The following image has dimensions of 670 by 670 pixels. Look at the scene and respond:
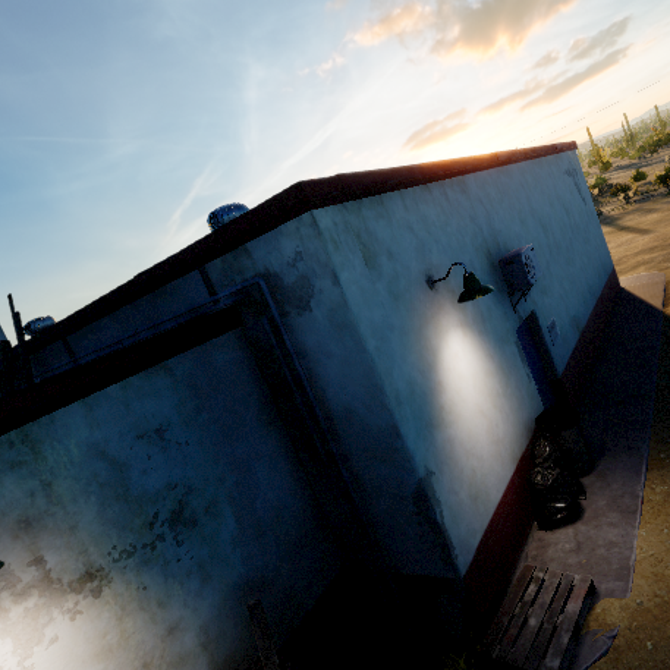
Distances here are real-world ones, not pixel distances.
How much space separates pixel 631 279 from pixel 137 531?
16.5 meters

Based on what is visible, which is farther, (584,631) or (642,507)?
(642,507)

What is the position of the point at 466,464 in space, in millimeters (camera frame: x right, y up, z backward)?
(1548, -1486, -5421)

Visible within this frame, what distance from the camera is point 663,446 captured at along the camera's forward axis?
6.64 meters

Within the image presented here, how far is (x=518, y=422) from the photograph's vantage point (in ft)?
21.9

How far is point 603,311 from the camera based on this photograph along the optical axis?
1206 centimetres

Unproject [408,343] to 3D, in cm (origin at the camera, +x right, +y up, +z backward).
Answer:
(81, -9, -505)

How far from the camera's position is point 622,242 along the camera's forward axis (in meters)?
21.7

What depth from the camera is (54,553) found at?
3.92 meters

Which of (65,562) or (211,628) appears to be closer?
(65,562)

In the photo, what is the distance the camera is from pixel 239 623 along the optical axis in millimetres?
4851

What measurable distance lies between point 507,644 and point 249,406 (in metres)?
3.57

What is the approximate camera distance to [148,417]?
460 cm

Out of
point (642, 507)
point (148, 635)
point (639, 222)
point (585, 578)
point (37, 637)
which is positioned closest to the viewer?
point (37, 637)

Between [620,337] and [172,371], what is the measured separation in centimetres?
1051

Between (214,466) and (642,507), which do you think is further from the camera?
(642,507)

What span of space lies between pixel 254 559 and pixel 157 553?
1.06 m

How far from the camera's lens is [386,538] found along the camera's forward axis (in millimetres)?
5350

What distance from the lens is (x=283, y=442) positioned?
5.64 m

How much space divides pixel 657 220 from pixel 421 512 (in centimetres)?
2590

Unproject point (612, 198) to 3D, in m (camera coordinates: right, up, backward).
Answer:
(24.99, 12.30, -39.32)

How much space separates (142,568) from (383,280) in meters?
3.40

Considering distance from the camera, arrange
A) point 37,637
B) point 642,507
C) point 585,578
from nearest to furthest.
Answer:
point 37,637, point 585,578, point 642,507
